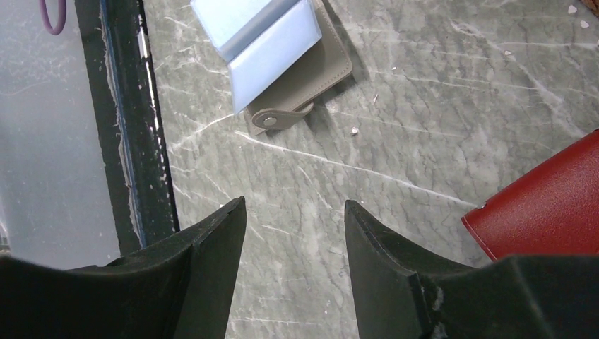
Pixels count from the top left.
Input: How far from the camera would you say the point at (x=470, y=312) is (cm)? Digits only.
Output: 4
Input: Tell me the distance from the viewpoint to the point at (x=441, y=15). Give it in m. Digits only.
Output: 0.20
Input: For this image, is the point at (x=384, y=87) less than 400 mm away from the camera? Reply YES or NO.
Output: YES
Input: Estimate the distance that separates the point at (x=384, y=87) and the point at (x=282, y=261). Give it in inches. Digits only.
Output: 7
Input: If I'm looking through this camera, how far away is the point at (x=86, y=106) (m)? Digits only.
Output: 0.41
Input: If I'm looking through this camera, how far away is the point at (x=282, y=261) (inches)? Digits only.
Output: 11
